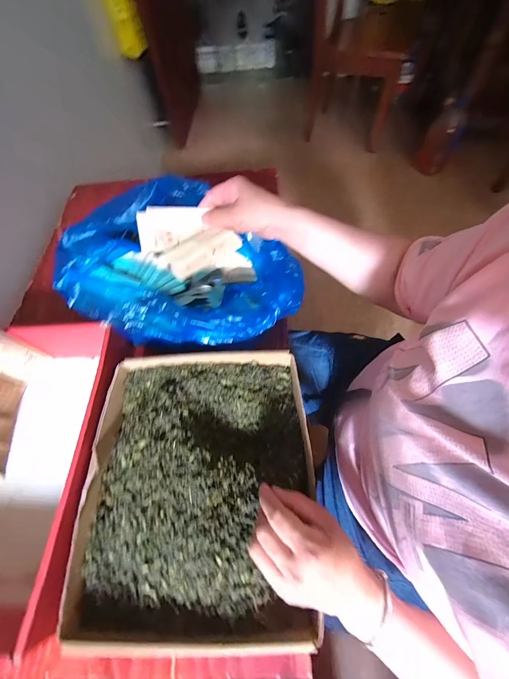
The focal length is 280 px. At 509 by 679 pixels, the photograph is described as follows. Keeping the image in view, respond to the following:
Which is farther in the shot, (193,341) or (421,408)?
(193,341)

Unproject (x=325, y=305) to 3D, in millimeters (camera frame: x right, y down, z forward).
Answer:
(313, -148, 1226)

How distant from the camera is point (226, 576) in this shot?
0.304 m

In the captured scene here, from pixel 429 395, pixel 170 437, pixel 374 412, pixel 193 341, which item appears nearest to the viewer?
pixel 429 395

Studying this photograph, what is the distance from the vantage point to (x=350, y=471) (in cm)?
43.5

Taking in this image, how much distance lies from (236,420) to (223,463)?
7.5cm

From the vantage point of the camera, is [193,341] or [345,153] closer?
[193,341]

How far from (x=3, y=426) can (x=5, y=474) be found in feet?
0.258

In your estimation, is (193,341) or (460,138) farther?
(460,138)

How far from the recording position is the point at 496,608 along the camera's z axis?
0.190m

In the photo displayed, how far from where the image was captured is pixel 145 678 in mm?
334

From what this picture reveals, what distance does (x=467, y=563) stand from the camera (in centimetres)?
21.0

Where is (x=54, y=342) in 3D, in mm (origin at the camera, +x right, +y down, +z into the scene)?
(-367, 5, 514)

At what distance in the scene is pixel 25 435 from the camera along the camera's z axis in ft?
1.610

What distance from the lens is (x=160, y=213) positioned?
1.294 feet

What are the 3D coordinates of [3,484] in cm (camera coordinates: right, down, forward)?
(-40.6, 23.4, 45.1)

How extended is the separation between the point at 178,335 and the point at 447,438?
35.8 cm

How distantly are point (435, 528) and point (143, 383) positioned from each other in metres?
0.402

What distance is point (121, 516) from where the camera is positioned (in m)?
0.350

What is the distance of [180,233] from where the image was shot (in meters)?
0.416

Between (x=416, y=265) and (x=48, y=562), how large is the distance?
57.0cm

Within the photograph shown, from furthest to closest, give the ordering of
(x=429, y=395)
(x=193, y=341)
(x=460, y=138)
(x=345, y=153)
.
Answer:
(x=345, y=153) → (x=460, y=138) → (x=193, y=341) → (x=429, y=395)

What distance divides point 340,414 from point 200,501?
0.255 metres
